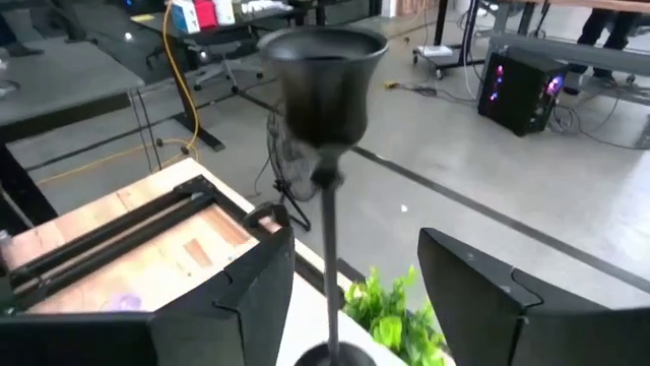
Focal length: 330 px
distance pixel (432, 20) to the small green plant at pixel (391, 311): 5.5 metres
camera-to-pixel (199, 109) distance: 3.0 metres
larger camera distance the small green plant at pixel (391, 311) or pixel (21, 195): pixel (21, 195)
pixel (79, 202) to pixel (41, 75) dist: 1.6 metres
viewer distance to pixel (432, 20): 5.0 metres
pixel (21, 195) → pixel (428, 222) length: 1.7 metres
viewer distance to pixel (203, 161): 2.4 metres
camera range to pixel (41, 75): 0.8 metres
